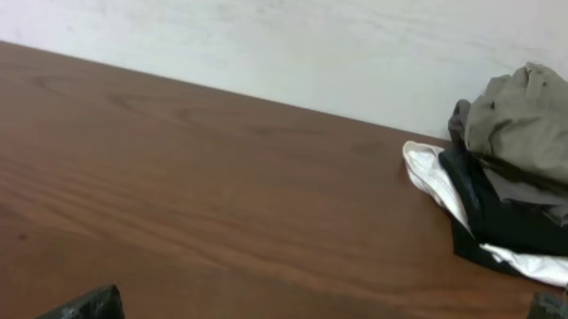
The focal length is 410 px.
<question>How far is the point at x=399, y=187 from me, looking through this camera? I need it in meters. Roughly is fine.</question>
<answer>Around 0.46 m.</answer>
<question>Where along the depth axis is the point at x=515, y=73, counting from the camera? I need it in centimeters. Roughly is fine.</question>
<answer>Around 48 cm.</answer>
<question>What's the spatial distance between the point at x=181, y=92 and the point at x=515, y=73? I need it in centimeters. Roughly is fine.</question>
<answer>Around 45 cm.</answer>
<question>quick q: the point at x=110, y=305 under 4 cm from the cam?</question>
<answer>No.</answer>
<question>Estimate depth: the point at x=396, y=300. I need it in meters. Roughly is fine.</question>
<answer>Around 0.32 m.</answer>
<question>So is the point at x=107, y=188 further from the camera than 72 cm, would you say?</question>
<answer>No.</answer>
